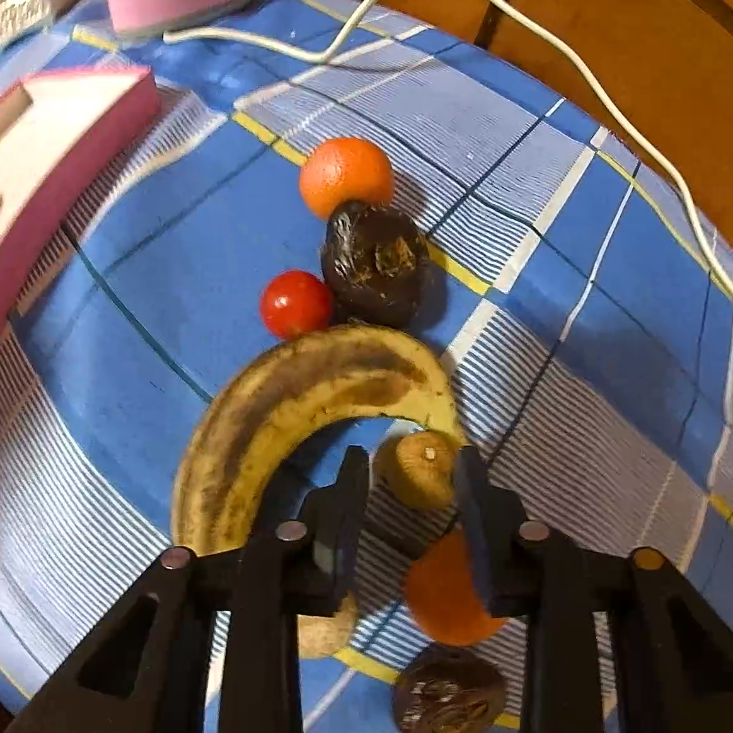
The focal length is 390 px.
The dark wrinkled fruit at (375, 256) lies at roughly 0.132 metres from the camera.
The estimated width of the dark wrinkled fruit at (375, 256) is 0.039 metres.
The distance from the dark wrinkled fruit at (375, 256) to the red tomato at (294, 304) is 0.033 metres.
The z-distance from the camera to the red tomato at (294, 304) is 0.128 metres.
